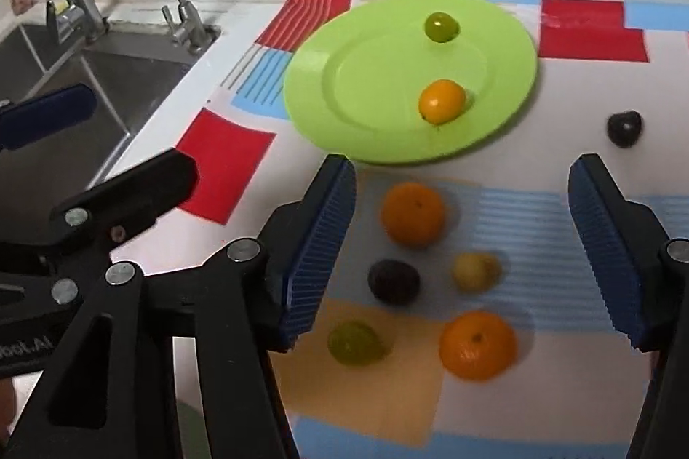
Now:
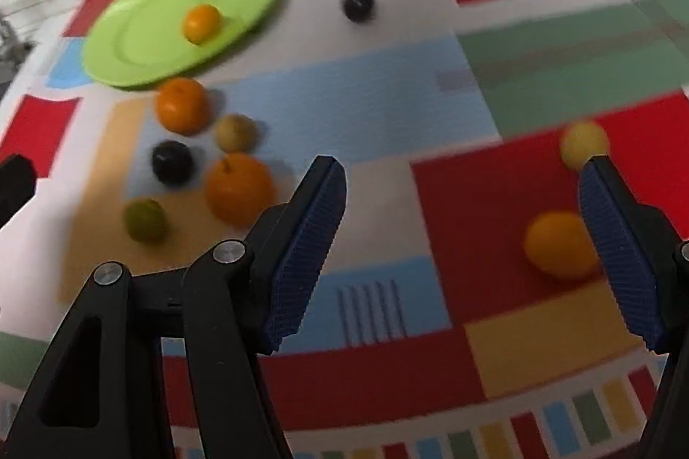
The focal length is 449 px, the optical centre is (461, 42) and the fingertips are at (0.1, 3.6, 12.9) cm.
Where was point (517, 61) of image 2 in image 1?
out of view
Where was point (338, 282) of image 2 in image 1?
[552, 453]
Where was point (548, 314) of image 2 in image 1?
out of view
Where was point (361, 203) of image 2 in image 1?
[594, 375]
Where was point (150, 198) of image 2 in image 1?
[363, 320]
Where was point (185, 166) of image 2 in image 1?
[410, 287]
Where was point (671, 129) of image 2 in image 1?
out of view
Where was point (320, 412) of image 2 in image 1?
out of view
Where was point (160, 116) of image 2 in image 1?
[384, 216]
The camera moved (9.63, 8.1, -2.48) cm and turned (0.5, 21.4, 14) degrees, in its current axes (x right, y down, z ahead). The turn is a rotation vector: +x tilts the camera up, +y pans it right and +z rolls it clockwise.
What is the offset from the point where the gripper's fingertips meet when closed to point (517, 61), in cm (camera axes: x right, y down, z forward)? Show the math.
Same point in image 1: out of view, so can't triangulate
Depth by eye ≈ 31.8 cm
Right of the camera = (x - centre x) * depth / focal length = (517 - 461) * 31.8 / 449 = 4.0 cm
Down from the camera = (y - centre y) * depth / focal length = (61 - 42) * 31.8 / 449 = 1.3 cm
Offset = (right, down, depth) - fingertips = (4.0, 1.3, 31.8) - (0.1, 3.6, 12.9) = (3.9, -2.3, 18.9) cm
Between the fingers? no
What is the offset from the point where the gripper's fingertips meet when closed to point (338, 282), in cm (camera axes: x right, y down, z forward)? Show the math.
Same point in image 1: (552, 453)
Lens distortion: too large to triangulate
Depth by eye ≈ 19.1 cm
Right of the camera ≈ -6.0 cm
Down from the camera ≈ 11.7 cm
Offset = (right, down, depth) - fingertips = (-6.0, 11.7, 19.1) - (0.1, 3.6, 12.9) = (-6.1, 8.1, 6.2) cm
Between the fingers? no
